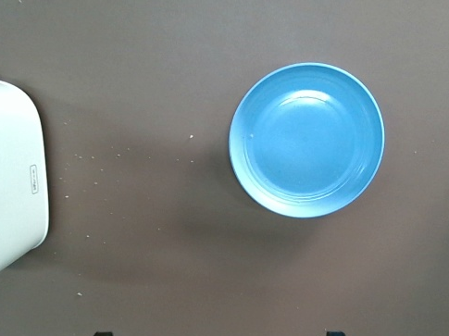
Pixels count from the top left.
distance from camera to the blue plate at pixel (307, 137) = 472 mm.
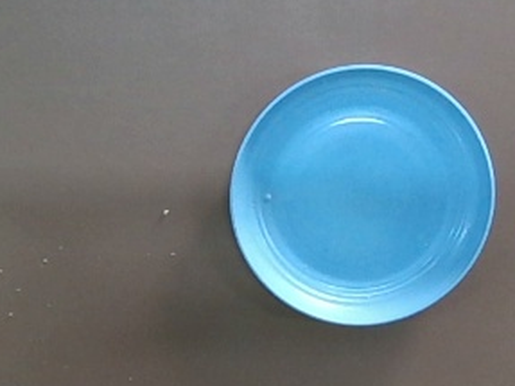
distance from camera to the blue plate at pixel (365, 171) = 531 mm.
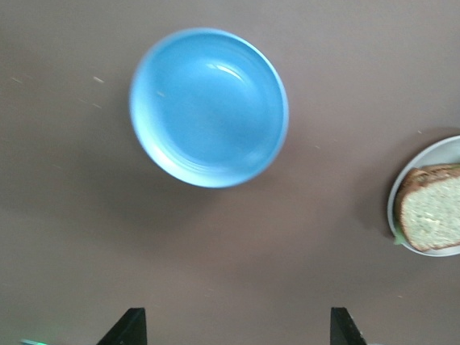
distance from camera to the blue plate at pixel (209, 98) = 407 mm.
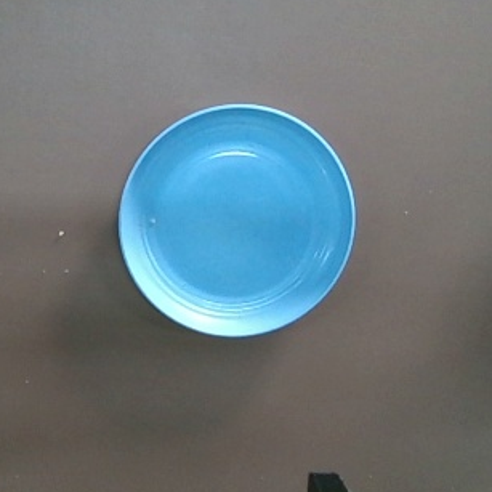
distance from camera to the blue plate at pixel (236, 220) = 535 mm.
